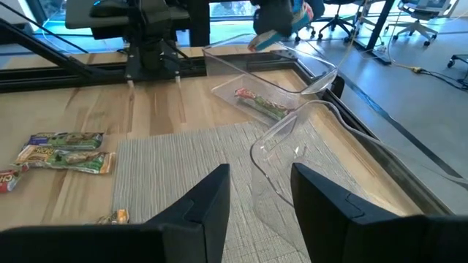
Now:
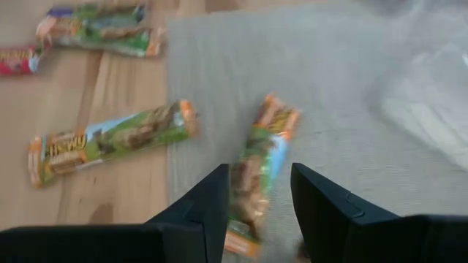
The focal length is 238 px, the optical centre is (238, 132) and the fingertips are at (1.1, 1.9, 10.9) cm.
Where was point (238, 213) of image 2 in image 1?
out of view
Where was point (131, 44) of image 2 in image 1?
[89, 165]
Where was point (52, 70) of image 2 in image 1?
[24, 188]
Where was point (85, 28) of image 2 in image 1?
[55, 155]
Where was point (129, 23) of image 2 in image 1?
[90, 149]
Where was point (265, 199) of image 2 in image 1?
out of view
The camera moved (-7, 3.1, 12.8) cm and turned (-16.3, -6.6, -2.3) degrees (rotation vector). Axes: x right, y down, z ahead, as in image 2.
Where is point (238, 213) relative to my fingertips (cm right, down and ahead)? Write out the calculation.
Same point in image 1: out of view, so can't triangulate
Depth ≈ 15.1 cm
Right of the camera = (x - centre x) * depth / focal length = (238 - 238) * 15.1 / 238 = 0.0 cm
Down from the camera = (y - centre y) * depth / focal length = (213 - 132) * 15.1 / 238 = 5.1 cm
From the fingertips = (right, down, depth) - fingertips = (0.0, 5.1, 15.1) - (1.1, 1.9, 10.9) = (-1.1, 3.2, 4.2) cm
If I closed now, would that point be between the fingertips? no
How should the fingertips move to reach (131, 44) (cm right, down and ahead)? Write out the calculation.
Same point in image 1: (89, 165)
Lens distortion: small
With the camera's turn undone = (89, 165) rotated by (16.3, 6.6, 2.3) degrees = (124, 92)
Shift in y = 92 - 44 = 48 px
Pixels from centre = 92 - 132 = -40 px
Depth = (focal length * move down - pixels from centre * move ahead) / shift = (238 * 3.1 - (-40) * 12.8) / 48 = (737.8 - (-512)) / 48 = 1249.8 / 48 = 26.0 cm
Right of the camera = (x - centre x) * depth / focal length = (131 - 238) * 26.0 / 238 = -11.7 cm
Down from the camera = (y - centre y) * depth / focal length = (44 - 132) * 26.0 / 238 = -9.6 cm
From the fingertips = (right, down, depth) - fingertips = (-11.7, -9.6, 26.0) - (1.1, 1.9, 10.9) = (-12.8, -11.5, 15.1) cm
If I closed now, would that point be between the fingertips? no
